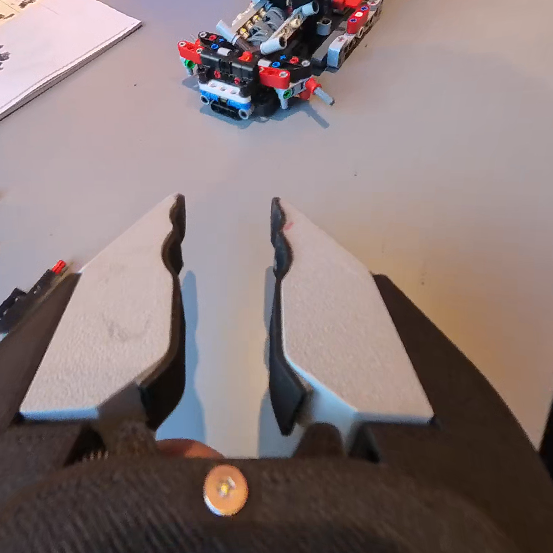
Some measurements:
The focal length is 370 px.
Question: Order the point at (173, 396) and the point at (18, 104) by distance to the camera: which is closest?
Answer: point at (173, 396)

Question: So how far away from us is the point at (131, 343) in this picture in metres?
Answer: 0.074

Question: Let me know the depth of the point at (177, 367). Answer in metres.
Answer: 0.076

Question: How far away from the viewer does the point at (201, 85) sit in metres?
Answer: 0.222

